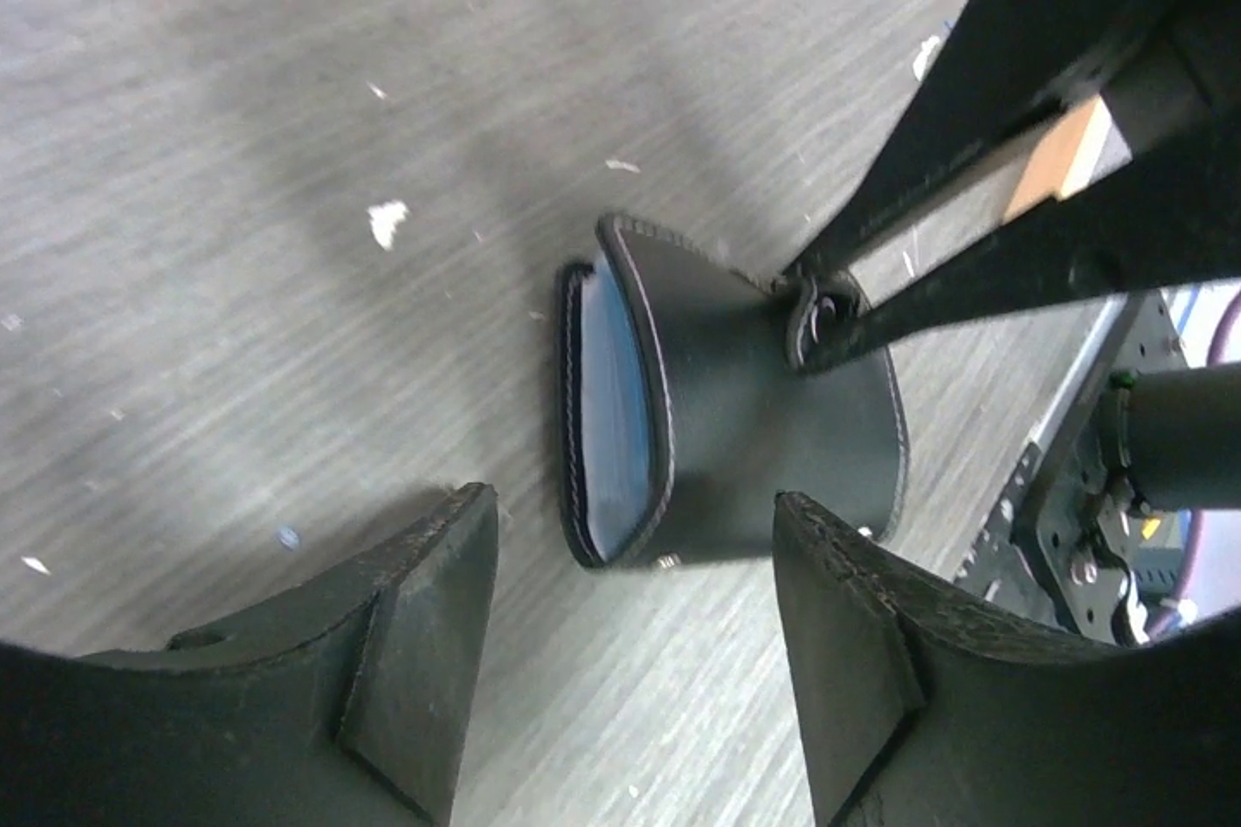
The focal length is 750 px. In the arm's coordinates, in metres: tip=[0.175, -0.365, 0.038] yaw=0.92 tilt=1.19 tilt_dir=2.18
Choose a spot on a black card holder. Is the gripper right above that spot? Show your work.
Black card holder: pixel (698, 429)
Spot straight below the gripper: (633, 507)
Gap right in the picture ~ 0.005 m
Gap up in the picture ~ 0.014 m
Picture right, in the arm's axes = (cos(yaw), sin(yaw)) = (cos(0.92), sin(0.92)) = (0.606, 0.796)
Picture up, in the arm's axes = (-sin(yaw), cos(yaw)) = (-0.796, 0.606)
Move = gap right * picture right + gap up * picture up = 0.005 * (0.606, 0.796) + 0.014 * (-0.796, 0.606) = (-0.008, 0.012) m
Target = tip + move = (0.175, -0.365) + (-0.008, 0.012) = (0.167, -0.353) m
Length of the move = sqrt((-0.008)**2 + 0.012**2) = 0.014 m
Lined up (within 0.02 m)? 0.014 < 0.02, so yes
